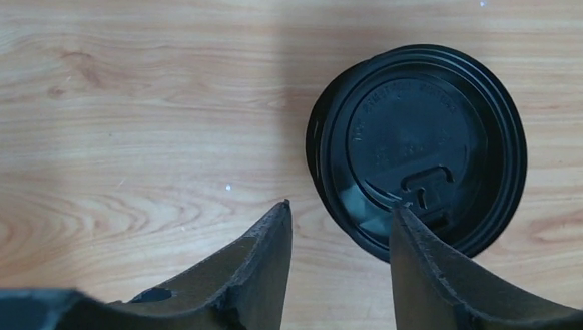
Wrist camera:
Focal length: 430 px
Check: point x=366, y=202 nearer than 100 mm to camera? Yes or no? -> No.
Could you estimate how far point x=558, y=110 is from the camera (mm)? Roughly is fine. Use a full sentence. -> The scene depth at point x=558, y=110 is 252 mm.
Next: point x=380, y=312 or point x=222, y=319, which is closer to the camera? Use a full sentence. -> For point x=380, y=312 versus point x=222, y=319, closer to the camera is point x=222, y=319.
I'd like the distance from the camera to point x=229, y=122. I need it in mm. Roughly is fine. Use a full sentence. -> Point x=229, y=122 is at a depth of 249 mm.
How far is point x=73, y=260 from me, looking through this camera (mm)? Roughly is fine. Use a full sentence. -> Along the camera's viewing axis, point x=73, y=260 is 258 mm out.
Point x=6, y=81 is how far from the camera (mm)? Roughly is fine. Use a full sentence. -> The range from the camera to point x=6, y=81 is 243 mm.
